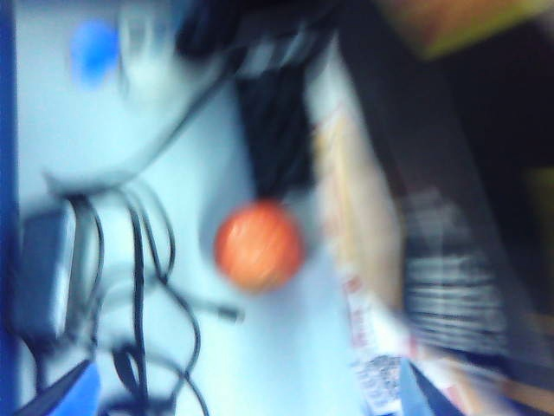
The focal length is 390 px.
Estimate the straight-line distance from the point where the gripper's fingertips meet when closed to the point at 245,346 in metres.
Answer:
0.267

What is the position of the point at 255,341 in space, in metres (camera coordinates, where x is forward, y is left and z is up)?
(0.348, 0.025, -0.117)

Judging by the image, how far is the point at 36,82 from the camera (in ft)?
1.363

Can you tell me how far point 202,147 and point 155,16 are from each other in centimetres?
13.9

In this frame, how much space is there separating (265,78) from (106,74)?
0.579 feet

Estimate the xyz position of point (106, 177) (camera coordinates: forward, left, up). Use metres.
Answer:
(0.387, 0.174, 0.031)

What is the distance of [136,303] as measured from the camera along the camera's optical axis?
35.6 cm

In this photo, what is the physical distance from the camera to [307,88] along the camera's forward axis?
1.203 ft

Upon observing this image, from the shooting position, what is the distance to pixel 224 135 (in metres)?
0.398

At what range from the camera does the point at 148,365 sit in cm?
34.4

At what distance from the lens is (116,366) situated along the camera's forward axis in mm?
340

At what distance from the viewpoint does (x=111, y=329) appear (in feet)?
1.148

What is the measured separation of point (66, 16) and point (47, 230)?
0.836ft

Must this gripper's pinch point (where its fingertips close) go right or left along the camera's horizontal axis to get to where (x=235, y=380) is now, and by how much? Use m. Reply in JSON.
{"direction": "left", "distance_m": 0.033}

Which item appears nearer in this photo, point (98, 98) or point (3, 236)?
point (3, 236)

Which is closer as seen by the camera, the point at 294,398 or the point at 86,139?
the point at 294,398

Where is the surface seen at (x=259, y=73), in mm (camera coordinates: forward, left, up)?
(374, 24, 129)

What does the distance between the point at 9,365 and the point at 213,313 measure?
0.178m

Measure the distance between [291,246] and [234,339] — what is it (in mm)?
106

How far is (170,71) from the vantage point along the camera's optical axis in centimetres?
38.2

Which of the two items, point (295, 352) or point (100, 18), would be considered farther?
point (100, 18)

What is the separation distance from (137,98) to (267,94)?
0.452ft

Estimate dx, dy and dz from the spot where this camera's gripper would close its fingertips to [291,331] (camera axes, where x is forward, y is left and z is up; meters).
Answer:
(0.255, -0.015, -0.071)

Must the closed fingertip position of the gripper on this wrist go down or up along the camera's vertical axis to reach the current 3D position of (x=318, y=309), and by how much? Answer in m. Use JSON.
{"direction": "down", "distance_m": 0.053}

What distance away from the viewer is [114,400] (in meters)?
0.334
